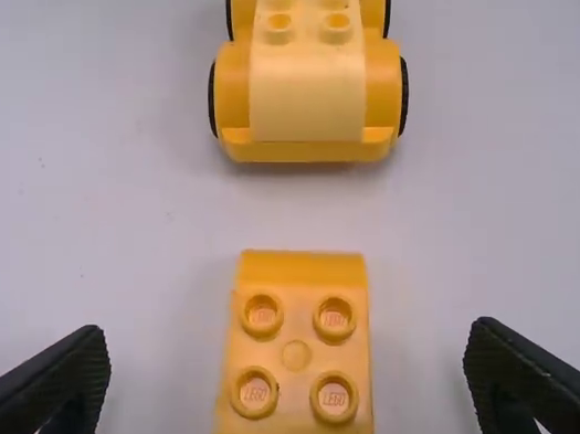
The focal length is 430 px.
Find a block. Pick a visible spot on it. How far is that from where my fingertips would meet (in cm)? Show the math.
Where the fingertips would meet: at (286, 346), depth ≈ 9.5 cm
Block: at (295, 373), depth ≈ 9.0 cm
Forward = object depth − fingertip depth = 9.0 − 9.5 = -0.5 cm
Right of the fingertips ≈ 0.2 cm
Down from the fingertips ≈ 0.4 cm
Straight-line distance = √(forward² + right² + down²) = √((-0.5)² + 0.2² + 0.4²) = 0.7 cm
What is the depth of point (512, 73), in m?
0.169
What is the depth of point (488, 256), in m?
0.126
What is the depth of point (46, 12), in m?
0.205
